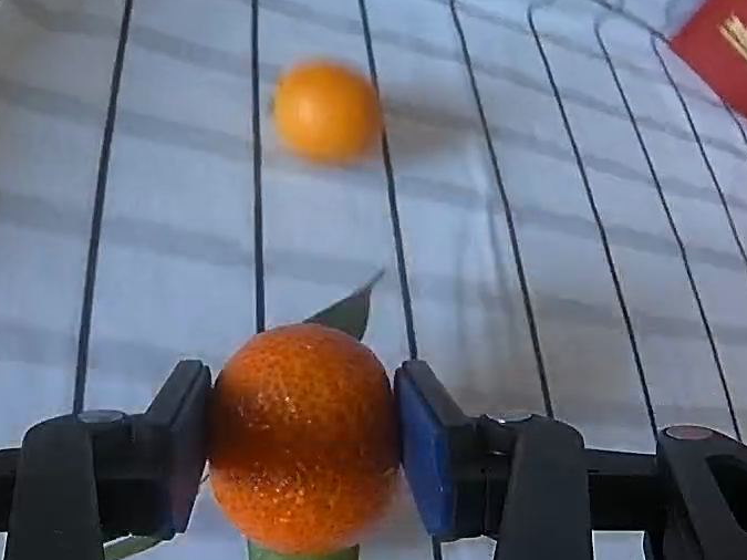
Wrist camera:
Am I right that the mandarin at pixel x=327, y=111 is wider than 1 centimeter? yes
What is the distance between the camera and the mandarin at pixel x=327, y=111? 24.9 centimeters
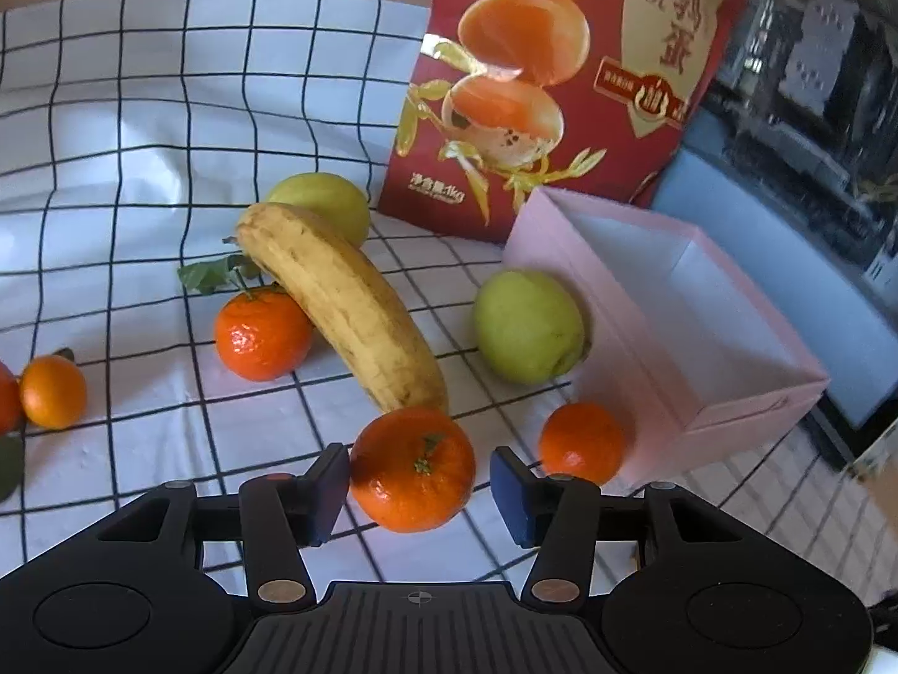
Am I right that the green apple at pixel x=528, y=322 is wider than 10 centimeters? no
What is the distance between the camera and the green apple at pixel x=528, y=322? 22.4 centimeters
